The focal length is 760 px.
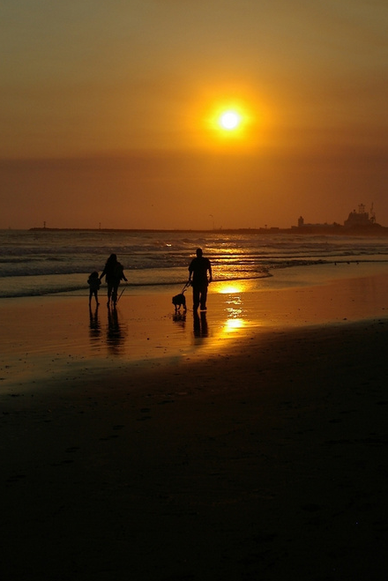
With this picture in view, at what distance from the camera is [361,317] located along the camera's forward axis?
2012 centimetres

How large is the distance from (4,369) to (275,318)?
368 inches

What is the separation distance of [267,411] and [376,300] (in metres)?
17.4

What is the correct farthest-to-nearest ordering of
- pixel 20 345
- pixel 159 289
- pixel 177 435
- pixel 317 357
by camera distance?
1. pixel 159 289
2. pixel 20 345
3. pixel 317 357
4. pixel 177 435

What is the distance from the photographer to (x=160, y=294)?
3042 cm

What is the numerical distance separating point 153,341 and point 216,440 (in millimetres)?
8648

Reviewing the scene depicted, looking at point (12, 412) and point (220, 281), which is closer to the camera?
point (12, 412)

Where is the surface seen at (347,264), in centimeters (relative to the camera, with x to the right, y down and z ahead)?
(1087, -187, 5375)

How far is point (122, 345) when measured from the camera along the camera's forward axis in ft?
52.7

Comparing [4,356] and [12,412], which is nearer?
[12,412]

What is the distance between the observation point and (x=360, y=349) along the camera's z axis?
1382cm

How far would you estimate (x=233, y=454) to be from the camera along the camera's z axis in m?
7.48

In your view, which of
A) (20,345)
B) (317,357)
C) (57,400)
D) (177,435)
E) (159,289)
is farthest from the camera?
(159,289)

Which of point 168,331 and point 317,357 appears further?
point 168,331

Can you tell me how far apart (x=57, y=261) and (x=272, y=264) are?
637 inches

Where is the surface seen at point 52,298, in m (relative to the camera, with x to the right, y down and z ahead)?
(-5.23, 0.29, 28.11)

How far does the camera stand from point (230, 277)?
42.2 meters

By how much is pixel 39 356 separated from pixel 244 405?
6030mm

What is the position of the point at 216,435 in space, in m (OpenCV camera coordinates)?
(0.24, 1.54, 8.27)

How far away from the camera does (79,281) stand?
3805 centimetres

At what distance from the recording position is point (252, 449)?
764 cm

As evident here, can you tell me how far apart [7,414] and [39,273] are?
112 feet

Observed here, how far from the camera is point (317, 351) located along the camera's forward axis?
547 inches
